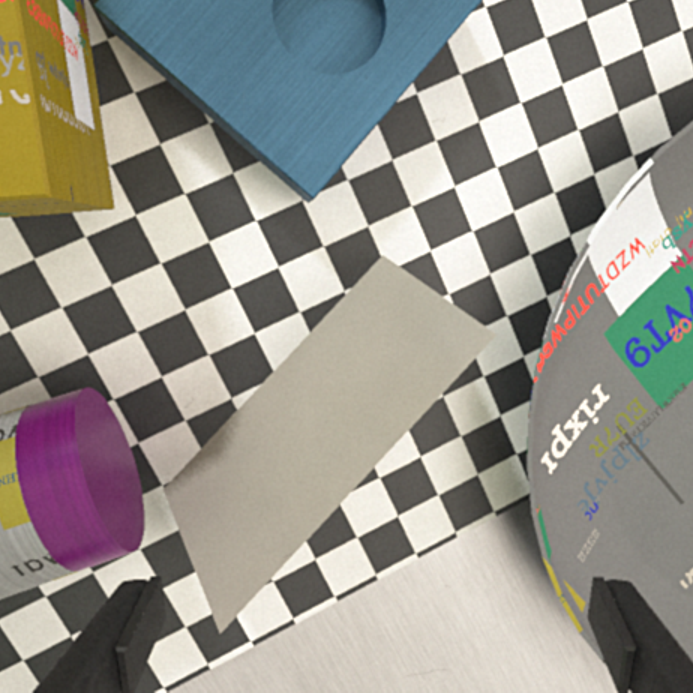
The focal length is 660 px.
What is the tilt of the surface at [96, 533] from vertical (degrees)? 68°.
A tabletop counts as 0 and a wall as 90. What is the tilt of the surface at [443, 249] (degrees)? 0°.
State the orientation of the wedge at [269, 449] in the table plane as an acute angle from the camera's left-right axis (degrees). 47°.
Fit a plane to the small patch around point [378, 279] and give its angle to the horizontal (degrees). 63°.
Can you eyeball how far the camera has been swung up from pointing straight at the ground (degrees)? 12°.
